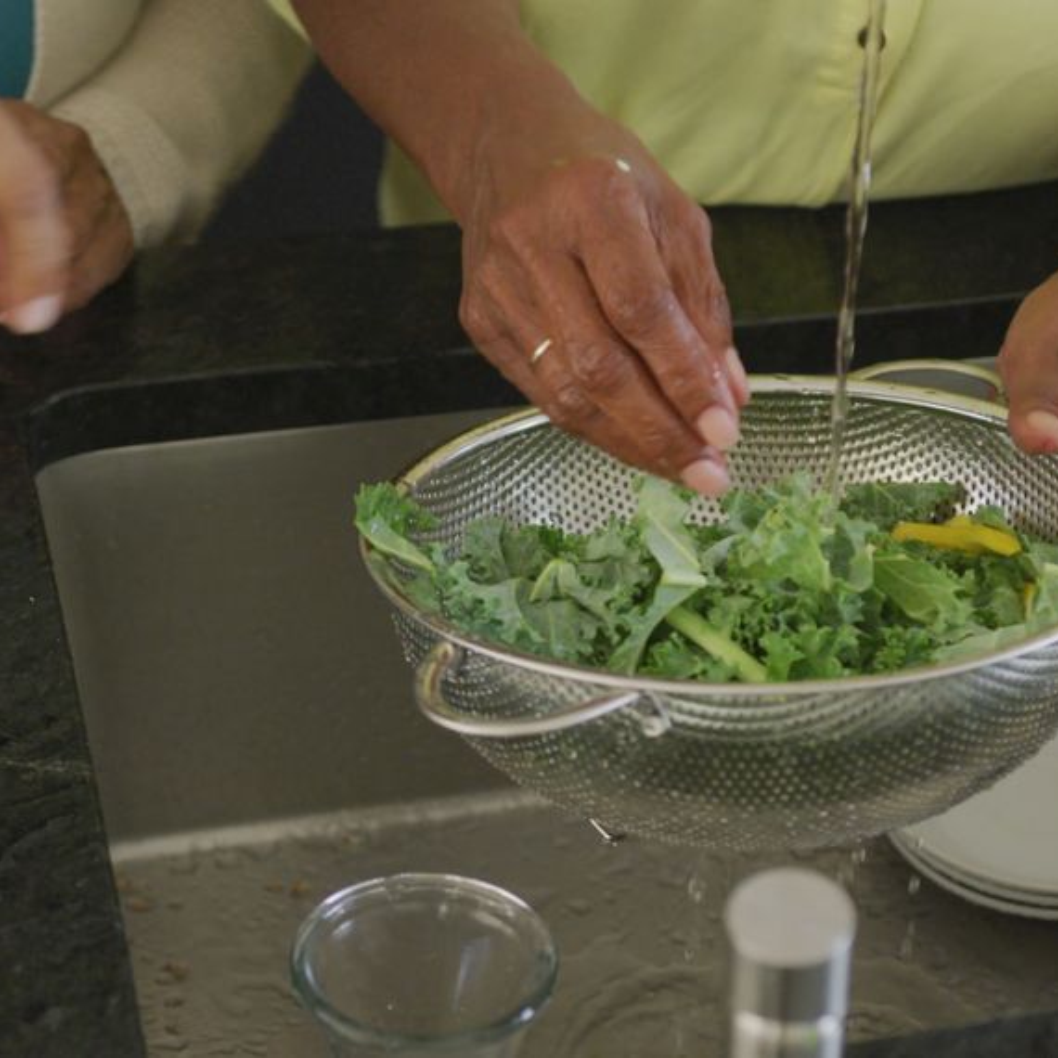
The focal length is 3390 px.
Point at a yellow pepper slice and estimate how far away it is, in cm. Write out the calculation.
Pixel: (958, 535)
Edge pixels: (891, 529), (1019, 544)
Size in pixels = sqrt((1019 - 891)^2 + (544 - 529)^2) = 129 px
Actual size: about 4.7 cm
Depth = focal length * actual size / size in pixels = 3390 * 4.7 / 129 = 123.5 cm
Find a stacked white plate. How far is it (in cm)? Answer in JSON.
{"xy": [1042, 821], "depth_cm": 133.4}
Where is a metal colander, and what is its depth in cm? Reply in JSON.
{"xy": [776, 726], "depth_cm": 108.2}
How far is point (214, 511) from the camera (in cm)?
142.0
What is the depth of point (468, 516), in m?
1.231
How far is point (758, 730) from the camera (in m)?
1.081
